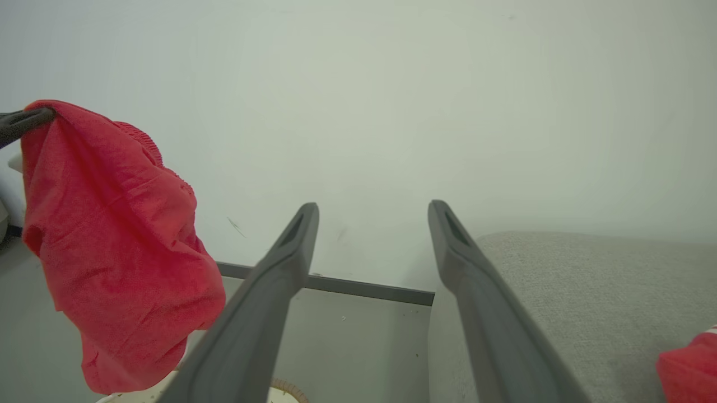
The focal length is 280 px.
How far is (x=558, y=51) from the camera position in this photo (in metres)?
0.35

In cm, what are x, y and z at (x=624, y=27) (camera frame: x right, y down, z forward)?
(33.1, -21.6, 32.3)

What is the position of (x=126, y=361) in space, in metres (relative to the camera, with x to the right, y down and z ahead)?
(-0.204, 0.142, 0.237)

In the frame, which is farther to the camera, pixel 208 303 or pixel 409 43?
pixel 409 43

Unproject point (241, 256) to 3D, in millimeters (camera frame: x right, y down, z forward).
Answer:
(-285, 138, 687)

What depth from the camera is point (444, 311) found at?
1.250ft

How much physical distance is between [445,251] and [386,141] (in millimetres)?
398

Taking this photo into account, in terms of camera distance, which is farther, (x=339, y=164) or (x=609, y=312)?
(x=339, y=164)

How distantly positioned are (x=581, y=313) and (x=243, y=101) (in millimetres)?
534

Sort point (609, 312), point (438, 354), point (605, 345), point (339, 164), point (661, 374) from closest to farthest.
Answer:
point (661, 374)
point (605, 345)
point (609, 312)
point (438, 354)
point (339, 164)

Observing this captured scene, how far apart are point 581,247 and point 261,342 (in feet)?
1.29

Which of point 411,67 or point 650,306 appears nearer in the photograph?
point 650,306

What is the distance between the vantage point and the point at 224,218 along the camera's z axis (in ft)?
2.06

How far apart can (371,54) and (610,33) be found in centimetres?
30.4

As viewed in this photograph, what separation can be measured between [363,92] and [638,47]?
36.1 cm

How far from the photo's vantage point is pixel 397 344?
0.58m

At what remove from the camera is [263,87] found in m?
0.46

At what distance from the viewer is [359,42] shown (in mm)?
397

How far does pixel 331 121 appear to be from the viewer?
46.5 centimetres

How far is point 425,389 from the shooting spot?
1.663 ft

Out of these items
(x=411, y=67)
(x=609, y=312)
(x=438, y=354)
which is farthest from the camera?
(x=411, y=67)

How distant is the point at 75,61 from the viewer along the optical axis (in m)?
0.49

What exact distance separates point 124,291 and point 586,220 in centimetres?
63.8
